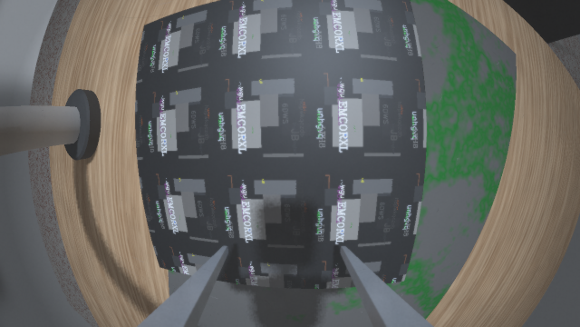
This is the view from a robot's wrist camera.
(1) Give me the fingertip distance to the box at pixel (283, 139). Use millimetres. Use a full sentence.
Solution: The distance from the fingertips to the box is 66 millimeters.
(2) Give me the fingertip distance to pixel (438, 159). Use millimetres. Tell me briefly.
Solution: The distance from the fingertips to pixel (438, 159) is 145 millimeters.
(3) Give me the fingertip distance to pixel (361, 229). Use millimetres. Tell me briefly.
Solution: The distance from the fingertips to pixel (361, 229) is 53 millimeters.
(4) Give me the fingertip distance to pixel (360, 229). Use millimetres. Tell me briefly.
Solution: The distance from the fingertips to pixel (360, 229) is 53 millimeters.
